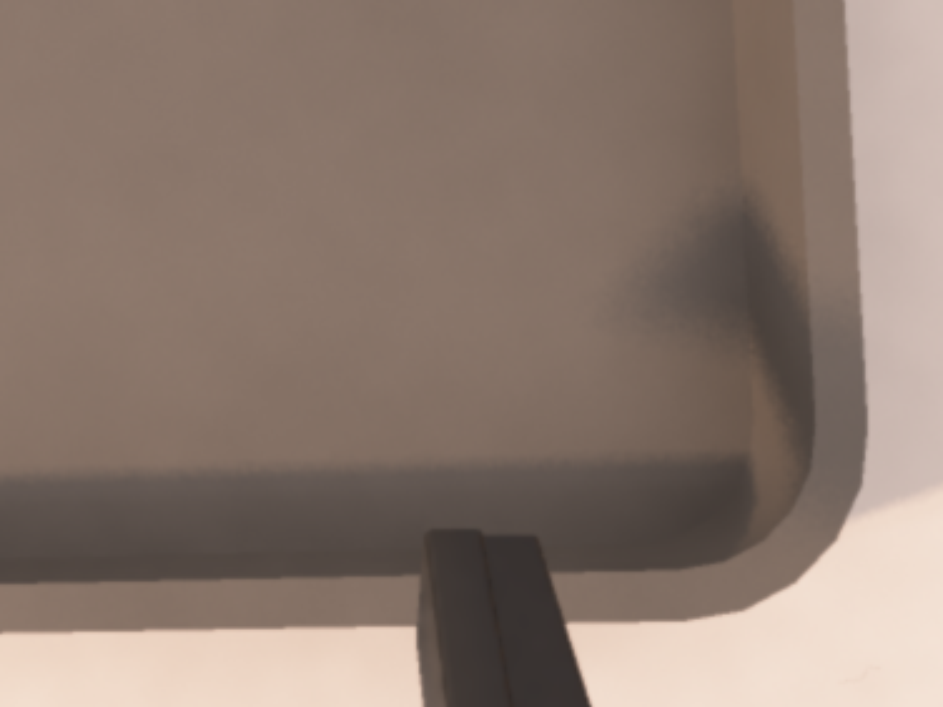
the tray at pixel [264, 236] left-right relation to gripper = Right
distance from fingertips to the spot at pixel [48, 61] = 11 centimetres
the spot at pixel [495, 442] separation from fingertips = 8 centimetres
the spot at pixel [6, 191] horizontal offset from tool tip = 3 centimetres left
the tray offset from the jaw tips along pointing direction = 8 centimetres
